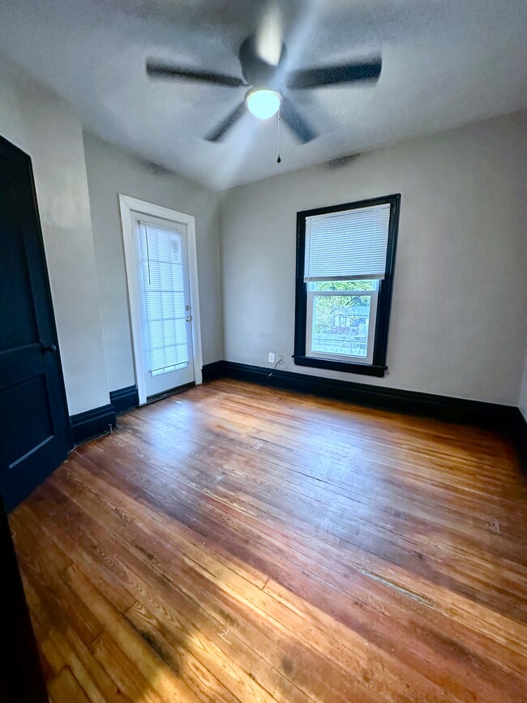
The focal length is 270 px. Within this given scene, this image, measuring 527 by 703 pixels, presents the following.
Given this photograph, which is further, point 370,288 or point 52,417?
point 370,288

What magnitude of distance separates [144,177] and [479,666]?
414cm

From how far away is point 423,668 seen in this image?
0.94 meters

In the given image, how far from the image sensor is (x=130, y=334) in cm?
301

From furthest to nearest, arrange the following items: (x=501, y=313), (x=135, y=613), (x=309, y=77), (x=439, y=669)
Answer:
(x=501, y=313)
(x=309, y=77)
(x=135, y=613)
(x=439, y=669)

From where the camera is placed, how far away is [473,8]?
4.68 feet

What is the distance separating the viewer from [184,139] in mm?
2600

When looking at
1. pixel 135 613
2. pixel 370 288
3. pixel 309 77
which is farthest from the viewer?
pixel 370 288

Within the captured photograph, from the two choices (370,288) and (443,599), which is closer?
(443,599)

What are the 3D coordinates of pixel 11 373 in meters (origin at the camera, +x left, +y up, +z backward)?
(1.55, -0.13, -1.69)

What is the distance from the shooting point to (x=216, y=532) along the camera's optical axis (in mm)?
1495

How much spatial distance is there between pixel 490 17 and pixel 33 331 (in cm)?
326

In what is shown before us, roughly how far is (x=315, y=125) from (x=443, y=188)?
131 cm

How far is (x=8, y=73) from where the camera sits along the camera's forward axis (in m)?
1.75

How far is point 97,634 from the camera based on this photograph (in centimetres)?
104

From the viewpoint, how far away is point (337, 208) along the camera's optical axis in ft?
10.1

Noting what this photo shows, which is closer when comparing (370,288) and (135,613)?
(135,613)

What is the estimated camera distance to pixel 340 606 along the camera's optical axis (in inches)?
45.0

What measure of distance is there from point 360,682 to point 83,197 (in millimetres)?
3263

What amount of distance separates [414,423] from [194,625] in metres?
2.46

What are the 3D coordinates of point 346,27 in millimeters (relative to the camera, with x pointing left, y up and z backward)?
(-455, 1776, -1504)

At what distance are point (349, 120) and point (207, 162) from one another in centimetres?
154

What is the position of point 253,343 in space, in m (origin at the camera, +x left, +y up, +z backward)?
(0.15, 0.12, -4.00)
